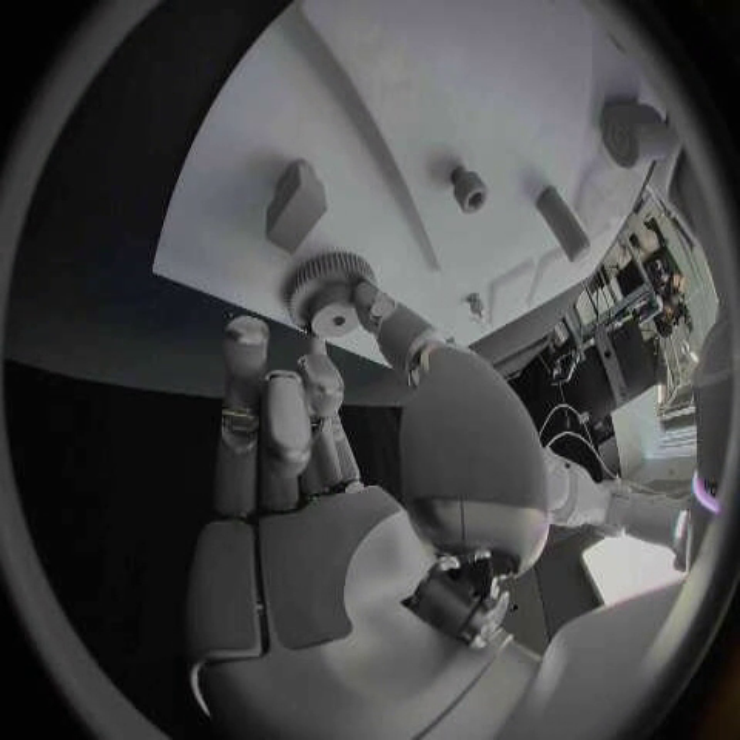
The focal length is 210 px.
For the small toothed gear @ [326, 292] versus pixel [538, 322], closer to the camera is the small toothed gear @ [326, 292].
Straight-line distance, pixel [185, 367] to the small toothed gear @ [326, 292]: 167mm.
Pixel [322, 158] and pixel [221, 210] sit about 48mm from each other.
